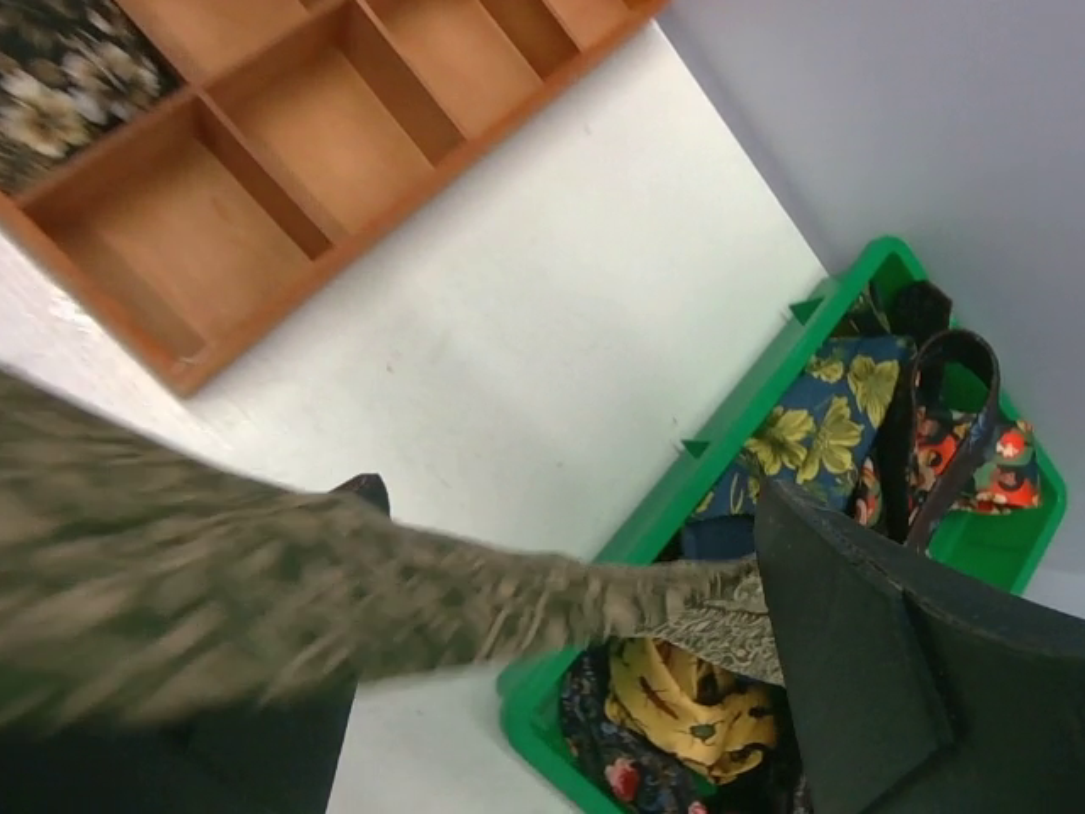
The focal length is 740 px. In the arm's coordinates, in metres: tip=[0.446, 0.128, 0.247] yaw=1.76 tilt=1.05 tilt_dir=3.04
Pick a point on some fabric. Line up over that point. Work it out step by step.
Fabric: pixel (27, 75)
Where the gripper would land: (357, 490)
Offset right in the picture ≈ -0.132 m
Offset up in the picture ≈ 0.149 m
Picture right, in the arm's axes = (cos(yaw), sin(yaw)) = (cos(1.76), sin(1.76)) = (-0.188, 0.982)
Picture up, in the arm's axes = (-sin(yaw), cos(yaw)) = (-0.982, -0.188)
Move = offset right × picture right + offset up × picture up = -0.132 × (-0.188, 0.982) + 0.149 × (-0.982, -0.188) = (-0.122, -0.158) m
Target = tip + move = (0.446, 0.128) + (-0.122, -0.158) = (0.324, -0.030) m
Length of the move = √((-0.122)² + (-0.158)²) = 0.200 m
Lined up to begin with (within 0.02 m)? 0.200 ≥ 0.02, so no
